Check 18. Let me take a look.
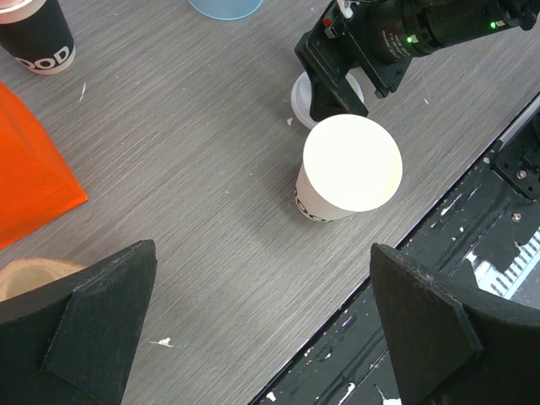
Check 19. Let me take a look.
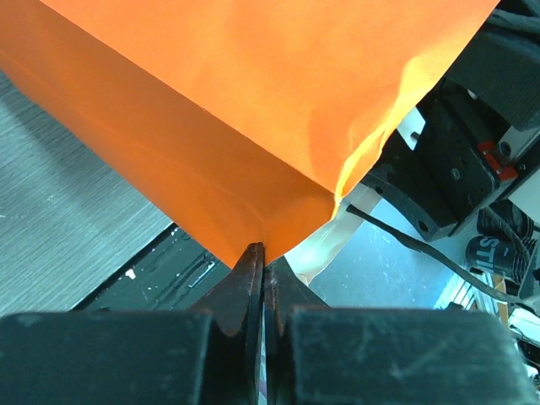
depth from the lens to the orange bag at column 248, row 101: 105 mm
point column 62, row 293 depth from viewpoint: 298 mm
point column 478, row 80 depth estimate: 115 mm
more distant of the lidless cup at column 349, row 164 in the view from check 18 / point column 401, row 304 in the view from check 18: The lidless cup at column 349, row 164 in the view from check 18
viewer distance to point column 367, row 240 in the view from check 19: 535 mm
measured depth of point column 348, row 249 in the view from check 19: 511 mm
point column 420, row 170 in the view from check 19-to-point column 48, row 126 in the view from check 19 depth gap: 83 mm
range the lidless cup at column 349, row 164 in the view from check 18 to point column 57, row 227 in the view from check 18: 300 mm
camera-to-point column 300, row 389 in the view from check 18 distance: 363 mm
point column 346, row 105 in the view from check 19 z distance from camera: 99 mm
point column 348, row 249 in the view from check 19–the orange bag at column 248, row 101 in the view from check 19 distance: 433 mm
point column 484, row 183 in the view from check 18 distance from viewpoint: 451 mm
